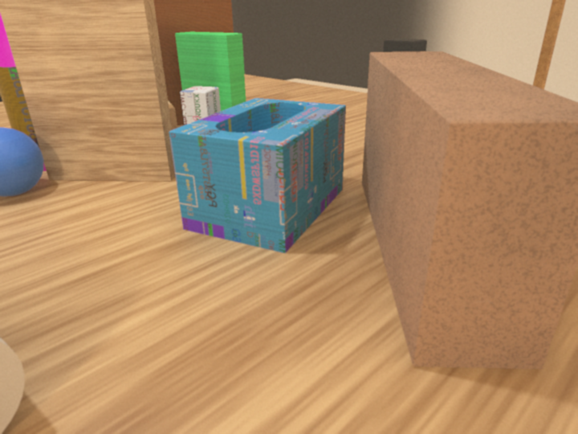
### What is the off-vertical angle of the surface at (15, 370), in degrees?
0

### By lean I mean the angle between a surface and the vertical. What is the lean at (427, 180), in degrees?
0

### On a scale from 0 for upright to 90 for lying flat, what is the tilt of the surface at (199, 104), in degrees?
0

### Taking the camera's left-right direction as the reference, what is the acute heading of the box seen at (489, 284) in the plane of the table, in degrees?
87

